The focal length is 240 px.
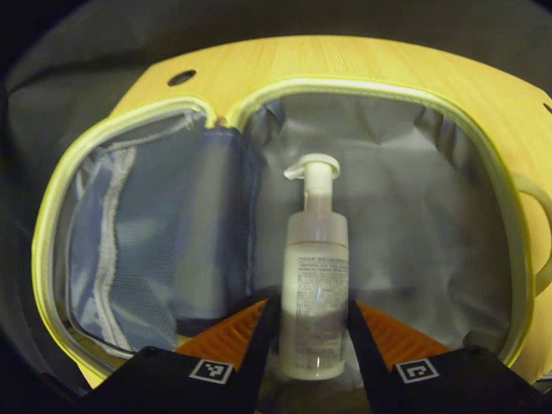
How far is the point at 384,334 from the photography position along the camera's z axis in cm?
8.9

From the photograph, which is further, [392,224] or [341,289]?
[392,224]

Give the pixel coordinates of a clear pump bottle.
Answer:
(315, 266)

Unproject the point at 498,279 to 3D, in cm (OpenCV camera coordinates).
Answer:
(18.2, 6.9, 11.6)

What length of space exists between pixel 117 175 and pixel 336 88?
0.260 meters

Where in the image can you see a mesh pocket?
(121,237)

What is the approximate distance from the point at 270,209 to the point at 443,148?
18.1 centimetres

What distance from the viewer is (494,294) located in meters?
0.112

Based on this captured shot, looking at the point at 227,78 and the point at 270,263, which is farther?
the point at 227,78

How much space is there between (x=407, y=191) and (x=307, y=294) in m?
0.133

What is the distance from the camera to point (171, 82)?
0.353 meters

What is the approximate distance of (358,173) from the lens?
0.630 ft

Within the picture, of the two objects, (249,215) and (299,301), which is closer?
(299,301)

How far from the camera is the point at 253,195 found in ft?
0.603

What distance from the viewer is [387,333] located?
0.089m

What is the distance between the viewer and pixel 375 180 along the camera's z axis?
18.7cm

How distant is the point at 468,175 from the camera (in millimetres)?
161

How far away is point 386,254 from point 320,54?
38.3cm

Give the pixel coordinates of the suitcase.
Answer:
(503, 186)

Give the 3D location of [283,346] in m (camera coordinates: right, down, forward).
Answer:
(0.002, 0.094, 0.116)
